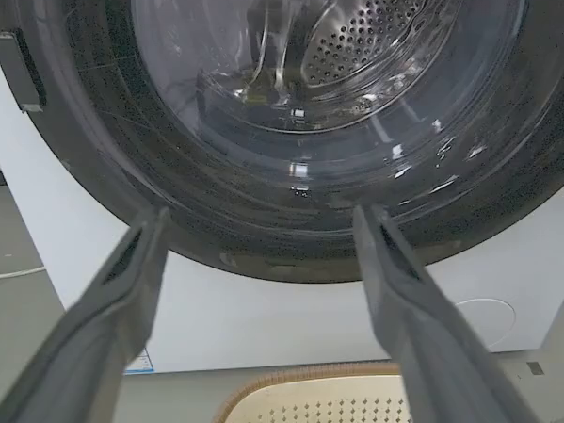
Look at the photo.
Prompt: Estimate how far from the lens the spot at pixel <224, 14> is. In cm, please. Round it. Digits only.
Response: 38

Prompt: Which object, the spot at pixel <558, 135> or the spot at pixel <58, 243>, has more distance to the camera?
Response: spot at pixel <58, 243>

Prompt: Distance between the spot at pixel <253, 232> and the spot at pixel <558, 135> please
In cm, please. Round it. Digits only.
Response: 27

